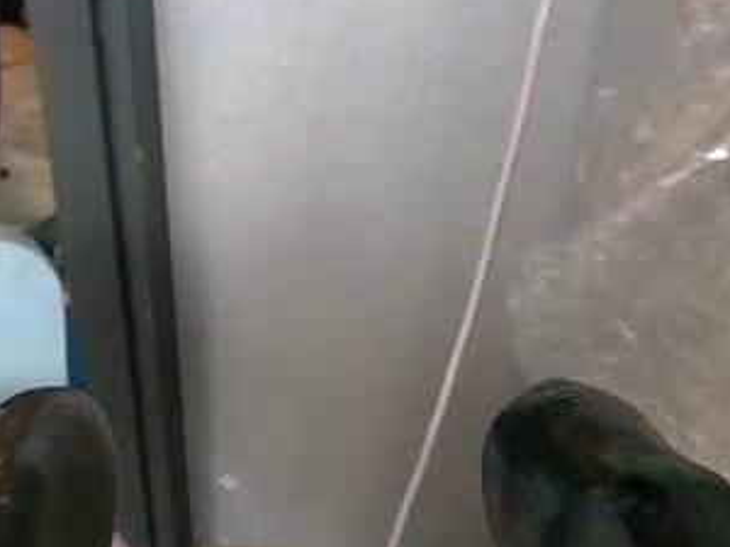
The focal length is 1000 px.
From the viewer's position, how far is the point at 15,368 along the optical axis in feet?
1.569

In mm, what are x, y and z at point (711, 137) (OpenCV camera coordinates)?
(64, -25, 198)

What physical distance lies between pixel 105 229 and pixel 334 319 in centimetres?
21.2

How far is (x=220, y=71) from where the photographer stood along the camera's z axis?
0.783m

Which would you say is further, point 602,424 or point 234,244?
point 234,244

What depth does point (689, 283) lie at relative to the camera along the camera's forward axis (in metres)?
0.201

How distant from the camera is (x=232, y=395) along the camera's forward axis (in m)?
0.913

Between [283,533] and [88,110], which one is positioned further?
[283,533]

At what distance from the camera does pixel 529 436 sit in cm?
10.0

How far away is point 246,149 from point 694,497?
0.753 metres

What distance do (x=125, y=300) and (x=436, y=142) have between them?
289 millimetres

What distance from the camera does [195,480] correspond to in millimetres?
961

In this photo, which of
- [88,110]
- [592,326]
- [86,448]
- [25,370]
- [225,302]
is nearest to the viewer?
[86,448]

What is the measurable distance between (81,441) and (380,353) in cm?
78.9

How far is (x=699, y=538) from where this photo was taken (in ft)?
0.238

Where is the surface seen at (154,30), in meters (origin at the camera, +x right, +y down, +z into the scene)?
(-0.164, -0.187, 0.771)

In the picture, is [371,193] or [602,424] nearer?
[602,424]

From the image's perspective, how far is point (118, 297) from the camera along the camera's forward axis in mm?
827

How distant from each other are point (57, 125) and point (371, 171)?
24.9 centimetres

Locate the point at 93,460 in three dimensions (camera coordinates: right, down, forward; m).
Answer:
(-0.026, 0.018, 0.093)

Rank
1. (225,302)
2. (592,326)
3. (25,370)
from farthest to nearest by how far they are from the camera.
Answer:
(225,302) → (25,370) → (592,326)

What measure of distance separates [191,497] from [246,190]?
33.5 cm

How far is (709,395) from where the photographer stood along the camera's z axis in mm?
206
